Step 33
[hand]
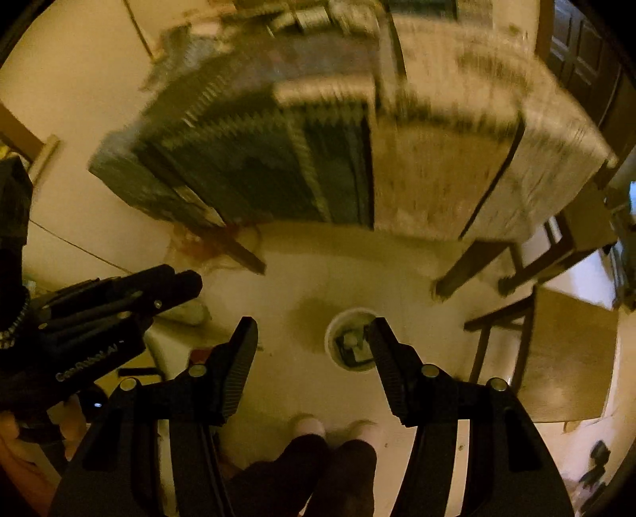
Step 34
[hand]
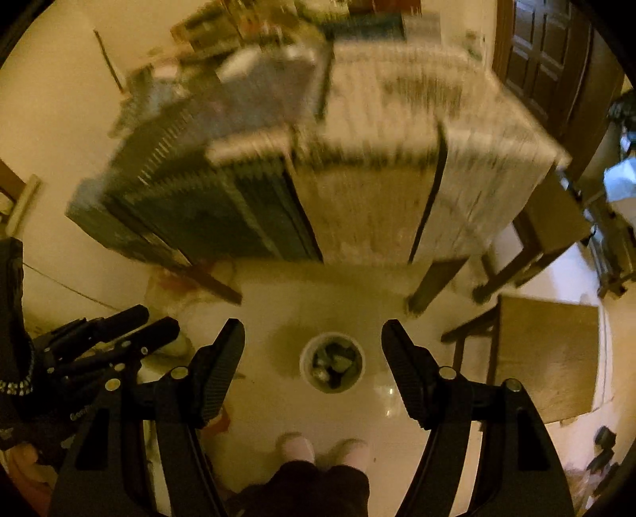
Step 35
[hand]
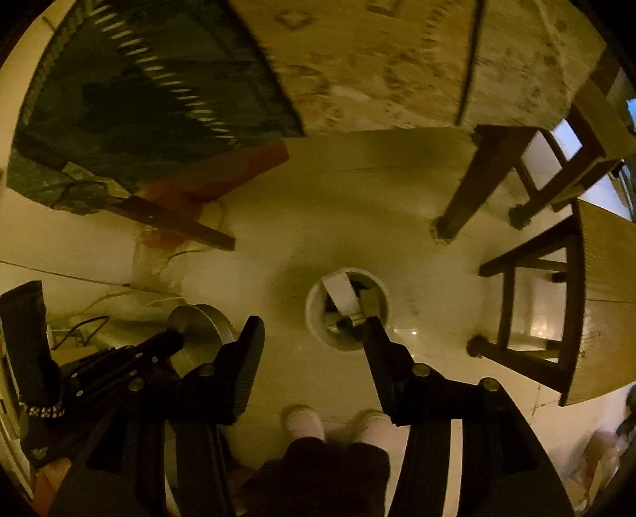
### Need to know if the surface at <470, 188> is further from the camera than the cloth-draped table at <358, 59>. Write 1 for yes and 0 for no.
1

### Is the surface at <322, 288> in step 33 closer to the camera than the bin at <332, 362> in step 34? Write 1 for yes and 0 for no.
0

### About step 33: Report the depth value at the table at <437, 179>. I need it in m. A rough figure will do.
0.21 m

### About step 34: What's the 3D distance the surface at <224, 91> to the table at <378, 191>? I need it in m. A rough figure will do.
0.28 m

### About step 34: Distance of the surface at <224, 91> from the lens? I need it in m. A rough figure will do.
0.28 m

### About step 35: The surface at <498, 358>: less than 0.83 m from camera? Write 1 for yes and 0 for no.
1

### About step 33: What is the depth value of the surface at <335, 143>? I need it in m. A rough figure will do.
0.20 m

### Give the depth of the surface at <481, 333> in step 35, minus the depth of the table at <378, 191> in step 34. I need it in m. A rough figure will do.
0.32 m

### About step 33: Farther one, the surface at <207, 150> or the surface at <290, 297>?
the surface at <290, 297>

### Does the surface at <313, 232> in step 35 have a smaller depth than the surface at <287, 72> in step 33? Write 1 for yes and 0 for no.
0

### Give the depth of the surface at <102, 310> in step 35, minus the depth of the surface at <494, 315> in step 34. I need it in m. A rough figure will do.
0.11 m

